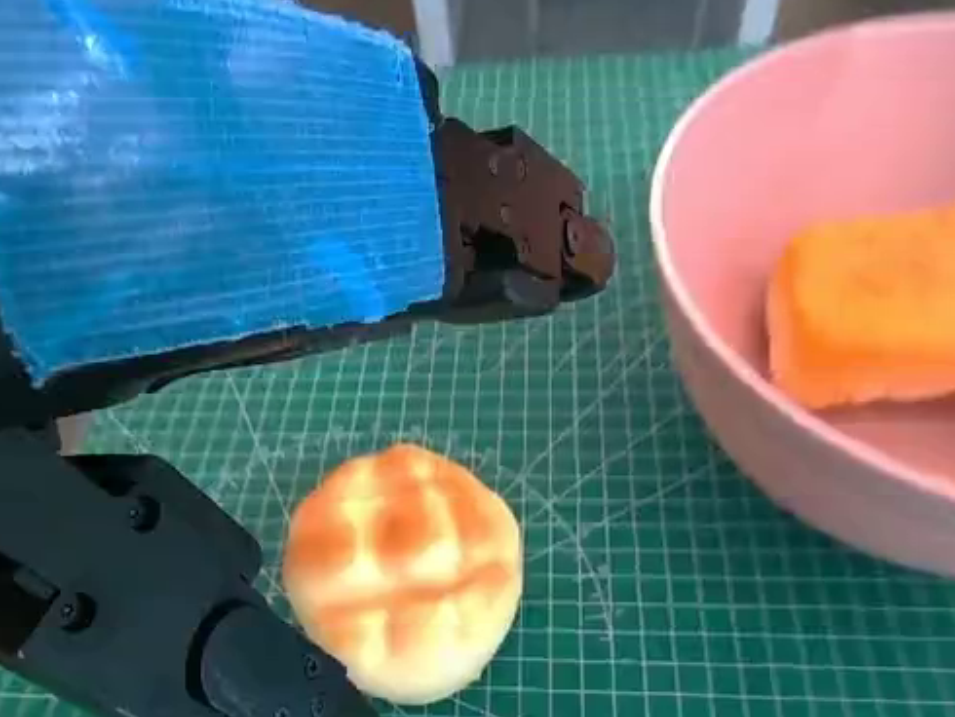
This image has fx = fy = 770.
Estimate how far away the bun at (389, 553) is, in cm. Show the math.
Real size ≈ 7.5 cm
Endpoints: (319, 483), (491, 655)
Apparent size = √((491 − 319)² + (655 − 483)²) = 243 px
Depth = focal length × real size ÷ apparent size = 770 × 7.5 ÷ 243 = 23.8 cm
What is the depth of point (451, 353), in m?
0.32
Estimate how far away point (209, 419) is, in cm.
31.2
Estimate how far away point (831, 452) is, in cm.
16.8
